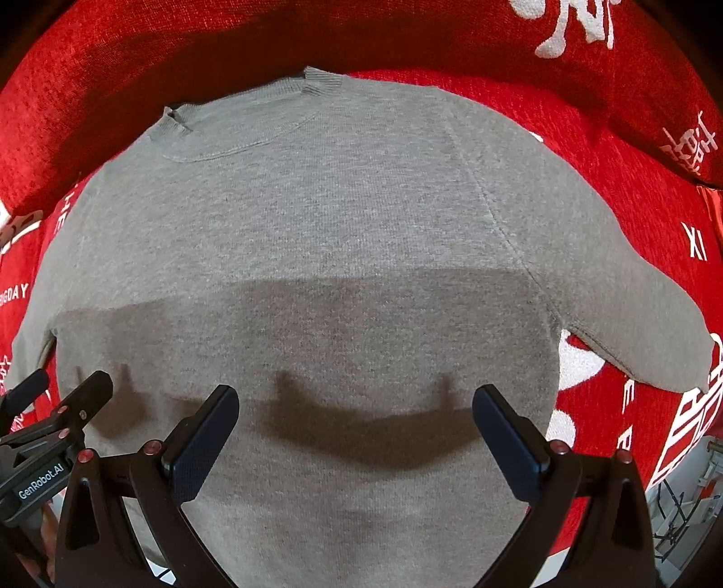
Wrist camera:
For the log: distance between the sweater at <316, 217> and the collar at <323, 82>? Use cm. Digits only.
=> 13.0
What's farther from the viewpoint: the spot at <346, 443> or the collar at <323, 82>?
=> collar at <323, 82>
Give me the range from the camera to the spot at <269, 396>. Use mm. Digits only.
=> 143
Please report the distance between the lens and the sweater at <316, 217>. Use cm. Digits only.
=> 15.7
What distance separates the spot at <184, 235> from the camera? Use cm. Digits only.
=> 16.0
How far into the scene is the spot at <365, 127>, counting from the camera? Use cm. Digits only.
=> 16.6
